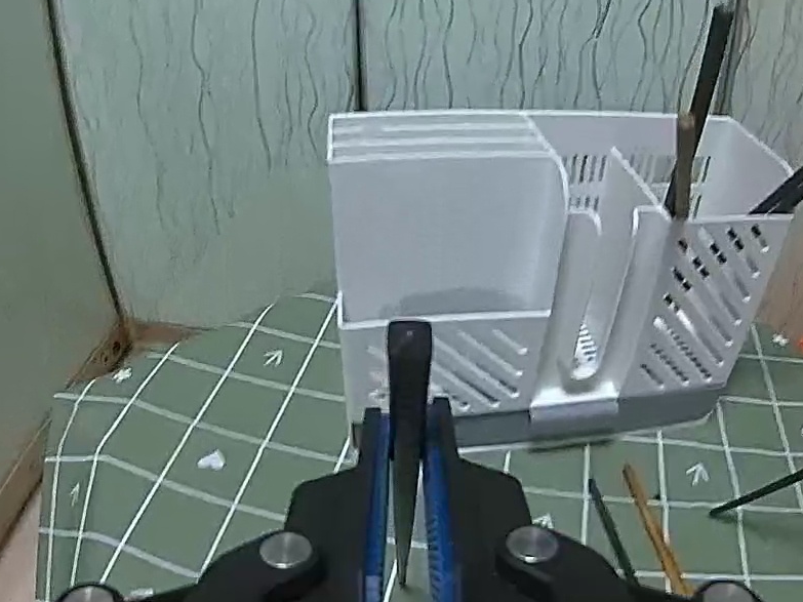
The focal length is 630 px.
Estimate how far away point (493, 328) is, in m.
0.309
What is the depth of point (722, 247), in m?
0.292
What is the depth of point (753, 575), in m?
0.283
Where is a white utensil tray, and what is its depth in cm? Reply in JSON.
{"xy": [584, 312], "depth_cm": 31.4}
